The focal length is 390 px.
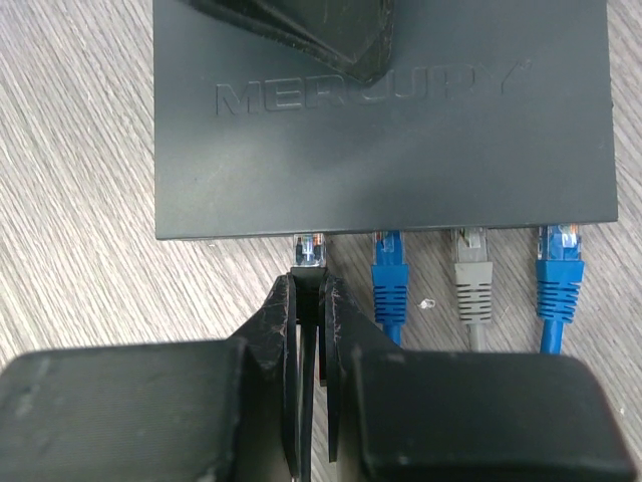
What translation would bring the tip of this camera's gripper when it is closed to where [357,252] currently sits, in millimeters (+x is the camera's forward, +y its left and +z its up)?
(9, -17, 13)

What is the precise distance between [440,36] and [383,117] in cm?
3.3

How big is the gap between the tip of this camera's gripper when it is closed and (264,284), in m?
0.025

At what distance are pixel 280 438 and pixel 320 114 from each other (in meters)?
0.102

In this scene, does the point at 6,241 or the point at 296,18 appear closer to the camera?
the point at 296,18

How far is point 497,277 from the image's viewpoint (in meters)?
0.152

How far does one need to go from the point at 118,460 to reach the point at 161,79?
0.470ft

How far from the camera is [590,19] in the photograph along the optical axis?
12.6 centimetres

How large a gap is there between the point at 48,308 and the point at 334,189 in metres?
0.142

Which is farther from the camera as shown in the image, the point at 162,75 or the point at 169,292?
the point at 169,292

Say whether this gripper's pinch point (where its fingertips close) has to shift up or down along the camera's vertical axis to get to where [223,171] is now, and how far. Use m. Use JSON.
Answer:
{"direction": "up", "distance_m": 0.042}

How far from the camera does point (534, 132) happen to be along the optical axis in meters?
0.126

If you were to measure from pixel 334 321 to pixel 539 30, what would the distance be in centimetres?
11.6

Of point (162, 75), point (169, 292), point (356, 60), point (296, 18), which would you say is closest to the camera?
point (296, 18)

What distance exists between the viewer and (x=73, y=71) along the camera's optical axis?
0.581ft

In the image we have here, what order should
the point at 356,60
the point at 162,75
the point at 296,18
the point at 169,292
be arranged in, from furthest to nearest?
the point at 169,292
the point at 162,75
the point at 356,60
the point at 296,18

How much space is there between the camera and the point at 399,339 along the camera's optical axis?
0.471 ft

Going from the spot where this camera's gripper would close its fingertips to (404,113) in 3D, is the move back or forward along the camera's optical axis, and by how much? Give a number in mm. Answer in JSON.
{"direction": "back", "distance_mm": 18}

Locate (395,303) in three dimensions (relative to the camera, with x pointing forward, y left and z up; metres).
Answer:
(0.140, -0.026, -0.023)

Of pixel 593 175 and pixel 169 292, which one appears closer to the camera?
pixel 593 175

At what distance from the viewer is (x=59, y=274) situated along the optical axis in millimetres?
175

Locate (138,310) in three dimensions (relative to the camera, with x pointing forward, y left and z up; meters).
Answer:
(0.170, 0.080, -0.030)

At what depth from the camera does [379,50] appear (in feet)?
0.406

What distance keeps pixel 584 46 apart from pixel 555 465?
142 millimetres

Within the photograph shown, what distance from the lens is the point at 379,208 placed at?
0.131 meters

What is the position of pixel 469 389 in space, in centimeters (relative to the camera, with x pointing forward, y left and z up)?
(3.2, -1.2, -1.2)

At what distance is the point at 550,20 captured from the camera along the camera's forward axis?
0.127 m
